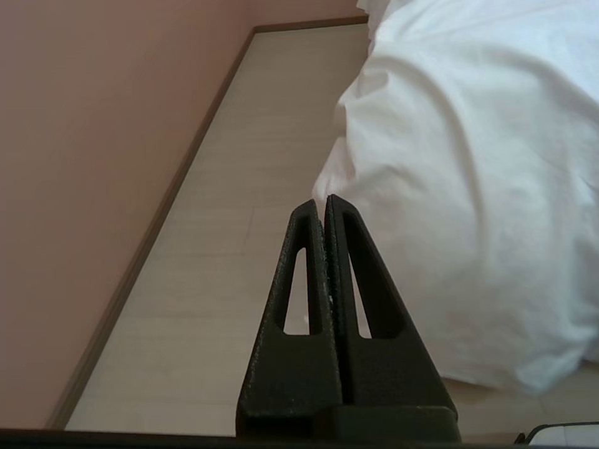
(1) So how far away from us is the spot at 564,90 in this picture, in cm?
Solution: 42.1 cm.
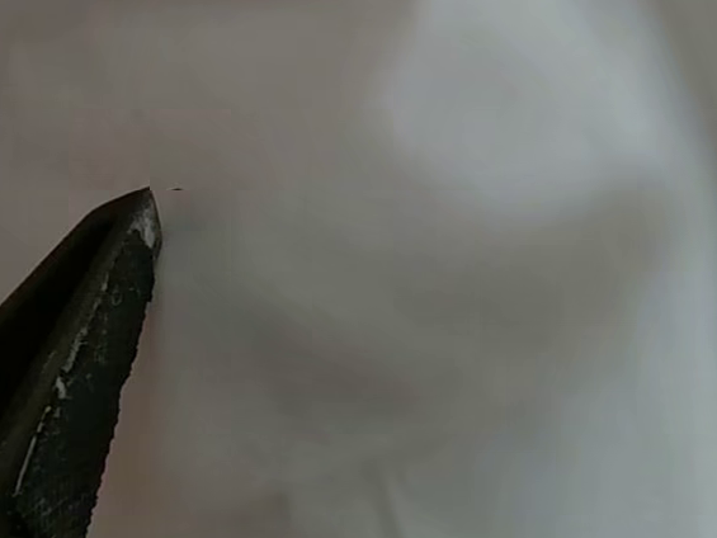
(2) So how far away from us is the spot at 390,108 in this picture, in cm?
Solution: 12.4 cm.
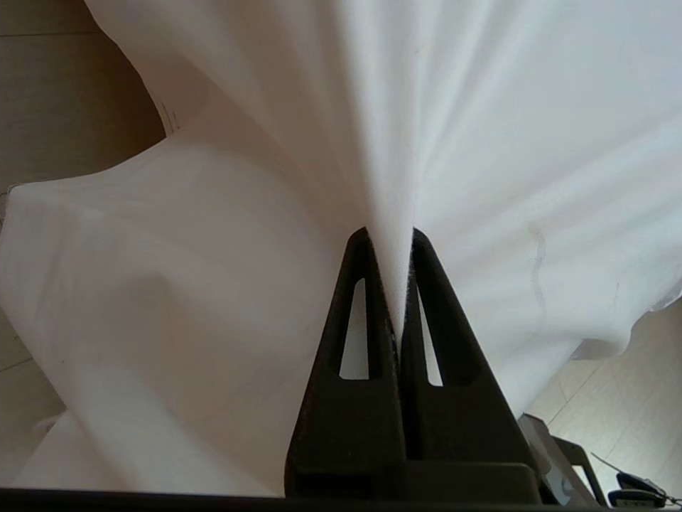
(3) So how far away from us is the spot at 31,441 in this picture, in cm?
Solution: 51.9 cm.
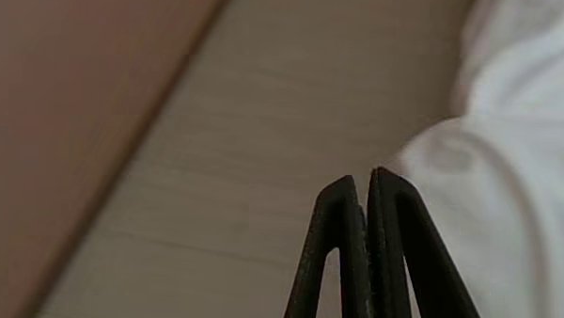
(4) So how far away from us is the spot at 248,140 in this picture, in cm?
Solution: 136.5 cm.
